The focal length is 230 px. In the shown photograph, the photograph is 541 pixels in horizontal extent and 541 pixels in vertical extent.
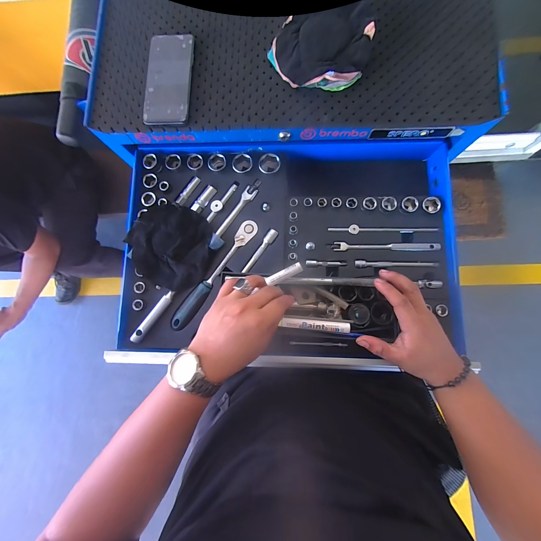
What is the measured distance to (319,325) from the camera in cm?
35.2

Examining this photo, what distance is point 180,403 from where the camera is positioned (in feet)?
0.869

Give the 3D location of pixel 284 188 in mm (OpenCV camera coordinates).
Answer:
(26, -157, 447)

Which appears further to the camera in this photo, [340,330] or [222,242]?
[222,242]

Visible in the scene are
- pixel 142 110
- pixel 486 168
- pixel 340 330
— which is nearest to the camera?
pixel 340 330

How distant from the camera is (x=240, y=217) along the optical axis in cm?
44.5

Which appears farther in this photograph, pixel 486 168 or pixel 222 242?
pixel 486 168

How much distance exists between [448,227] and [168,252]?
0.497m

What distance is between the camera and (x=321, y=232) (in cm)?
43.6

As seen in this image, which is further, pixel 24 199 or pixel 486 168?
pixel 486 168

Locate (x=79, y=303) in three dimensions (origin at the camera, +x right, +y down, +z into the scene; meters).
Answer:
(-1.114, 0.194, 1.363)

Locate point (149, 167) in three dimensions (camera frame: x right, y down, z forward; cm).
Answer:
(-23.5, -20.1, 45.3)

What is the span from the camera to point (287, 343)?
41.0cm

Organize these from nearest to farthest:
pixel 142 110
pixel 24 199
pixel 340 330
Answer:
pixel 340 330, pixel 142 110, pixel 24 199

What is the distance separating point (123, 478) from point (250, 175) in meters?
0.475

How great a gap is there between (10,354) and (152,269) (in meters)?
1.656

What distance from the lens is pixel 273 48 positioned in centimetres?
37.4

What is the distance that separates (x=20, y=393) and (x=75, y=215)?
1.294 metres

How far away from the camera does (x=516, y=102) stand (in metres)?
1.459

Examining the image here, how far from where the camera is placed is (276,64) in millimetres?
375

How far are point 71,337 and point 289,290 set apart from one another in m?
1.631

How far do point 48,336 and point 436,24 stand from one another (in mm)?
2020

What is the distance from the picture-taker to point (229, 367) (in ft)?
0.894
